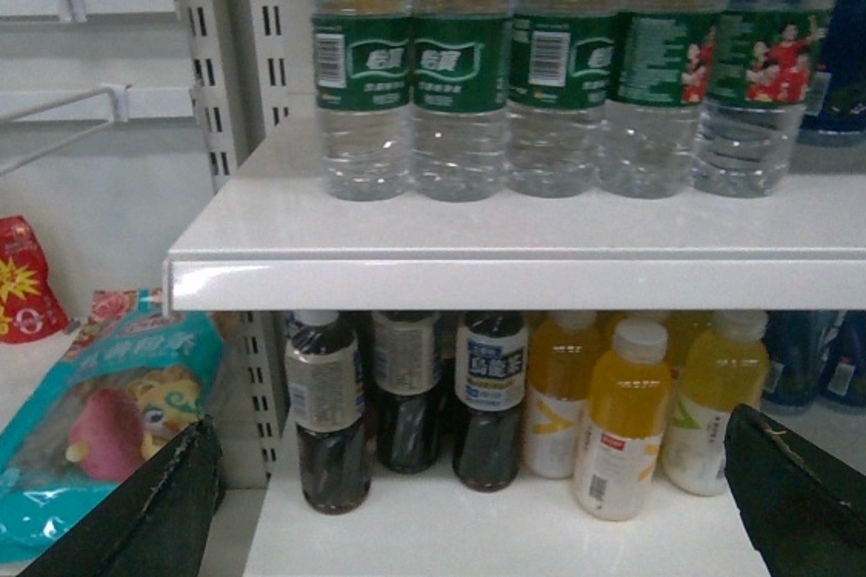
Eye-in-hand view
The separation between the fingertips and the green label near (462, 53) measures 32.3 centimetres.
